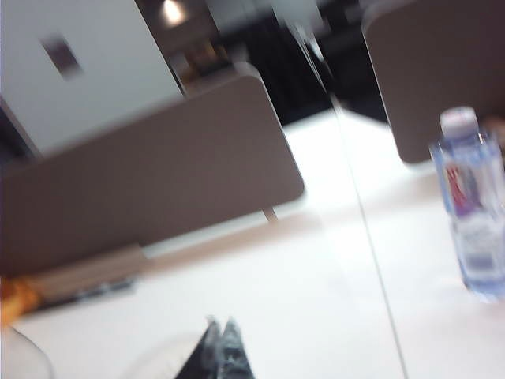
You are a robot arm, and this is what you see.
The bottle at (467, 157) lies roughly 0.35 meters from the fingertips.
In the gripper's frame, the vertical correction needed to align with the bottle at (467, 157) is 0.08 meters down.
